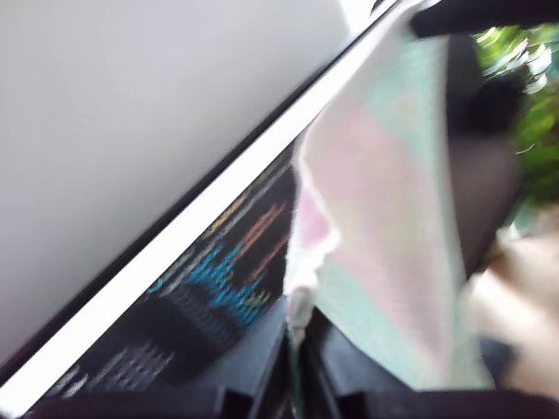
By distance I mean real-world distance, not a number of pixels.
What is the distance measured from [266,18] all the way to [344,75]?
151mm

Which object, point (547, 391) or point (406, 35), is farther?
point (547, 391)

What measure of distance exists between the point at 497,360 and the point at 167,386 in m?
0.431

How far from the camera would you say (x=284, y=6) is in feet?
1.528

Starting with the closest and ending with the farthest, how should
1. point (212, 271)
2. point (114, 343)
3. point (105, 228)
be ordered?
point (114, 343) → point (212, 271) → point (105, 228)

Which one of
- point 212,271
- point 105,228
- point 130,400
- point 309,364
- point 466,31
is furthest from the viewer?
point 105,228

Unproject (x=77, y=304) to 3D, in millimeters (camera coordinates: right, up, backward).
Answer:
(-115, -54, -238)

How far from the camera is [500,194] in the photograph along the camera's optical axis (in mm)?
519

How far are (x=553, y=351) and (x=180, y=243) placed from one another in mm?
483

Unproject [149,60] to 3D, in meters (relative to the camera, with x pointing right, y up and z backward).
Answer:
(-0.109, 0.125, -0.357)

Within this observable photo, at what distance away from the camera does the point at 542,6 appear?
18.9 centimetres

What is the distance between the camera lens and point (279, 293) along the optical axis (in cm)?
32.0

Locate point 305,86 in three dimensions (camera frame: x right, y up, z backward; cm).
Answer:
(2.1, 9.7, -33.2)

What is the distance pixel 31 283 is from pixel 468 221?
0.433 metres

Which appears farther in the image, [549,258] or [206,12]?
[549,258]

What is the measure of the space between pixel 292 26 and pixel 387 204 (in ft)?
1.183

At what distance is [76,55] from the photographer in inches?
12.46

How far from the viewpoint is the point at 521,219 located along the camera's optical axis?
67.3cm

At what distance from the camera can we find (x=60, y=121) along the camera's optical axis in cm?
30.8

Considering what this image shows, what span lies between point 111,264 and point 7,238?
0.092 m

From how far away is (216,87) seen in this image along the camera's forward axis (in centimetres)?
40.4

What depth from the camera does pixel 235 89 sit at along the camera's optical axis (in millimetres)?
420
